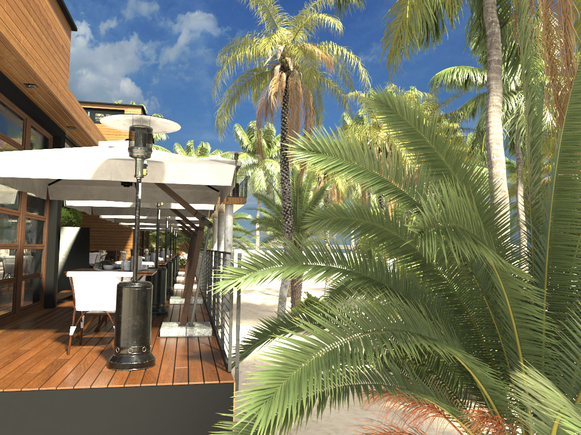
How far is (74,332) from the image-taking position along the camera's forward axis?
599 centimetres

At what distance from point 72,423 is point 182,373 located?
865mm

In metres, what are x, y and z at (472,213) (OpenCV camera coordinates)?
(1.05, 0.03, 2.90)

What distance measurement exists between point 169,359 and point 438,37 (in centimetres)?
1504

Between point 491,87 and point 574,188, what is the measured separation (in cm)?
880

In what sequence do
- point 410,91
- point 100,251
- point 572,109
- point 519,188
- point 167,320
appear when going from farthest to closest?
point 410,91 → point 519,188 → point 167,320 → point 100,251 → point 572,109

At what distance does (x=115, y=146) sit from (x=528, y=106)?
14.1 ft

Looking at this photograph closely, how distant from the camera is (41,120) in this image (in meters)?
7.32

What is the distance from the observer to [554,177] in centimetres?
338

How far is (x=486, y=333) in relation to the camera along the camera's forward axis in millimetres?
4108

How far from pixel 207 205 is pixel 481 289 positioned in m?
5.43

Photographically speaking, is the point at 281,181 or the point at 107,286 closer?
the point at 107,286

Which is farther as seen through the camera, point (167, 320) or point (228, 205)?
point (228, 205)

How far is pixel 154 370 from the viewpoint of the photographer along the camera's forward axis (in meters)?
4.19

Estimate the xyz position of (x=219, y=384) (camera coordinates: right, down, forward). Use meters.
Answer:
(-0.55, 1.37, 3.89)

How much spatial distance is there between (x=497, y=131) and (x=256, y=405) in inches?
393

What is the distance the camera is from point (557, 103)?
18.0 ft

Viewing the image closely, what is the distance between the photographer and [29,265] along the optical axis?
24.4 ft

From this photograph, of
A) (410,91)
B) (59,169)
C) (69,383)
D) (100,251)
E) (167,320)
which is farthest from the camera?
(410,91)

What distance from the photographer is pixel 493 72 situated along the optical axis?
11216mm

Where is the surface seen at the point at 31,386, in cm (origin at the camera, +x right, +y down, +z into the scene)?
(-189, 131, 367)

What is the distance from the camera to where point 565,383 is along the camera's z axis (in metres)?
3.47
